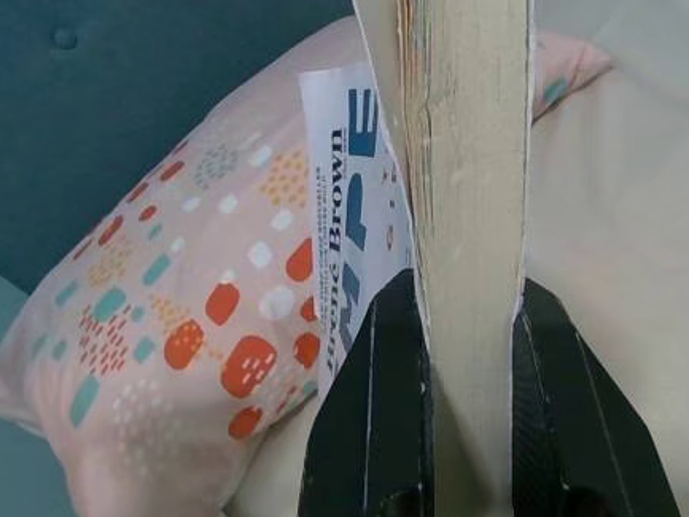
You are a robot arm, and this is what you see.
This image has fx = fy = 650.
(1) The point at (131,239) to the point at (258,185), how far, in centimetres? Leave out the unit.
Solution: 12.8
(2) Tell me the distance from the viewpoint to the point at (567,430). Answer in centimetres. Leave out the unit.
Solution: 6.9
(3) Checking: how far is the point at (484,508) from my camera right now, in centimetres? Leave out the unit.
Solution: 8.4
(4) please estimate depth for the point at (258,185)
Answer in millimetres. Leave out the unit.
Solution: 562
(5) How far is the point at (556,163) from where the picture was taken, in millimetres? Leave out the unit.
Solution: 560
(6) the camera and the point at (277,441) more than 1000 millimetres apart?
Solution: No.
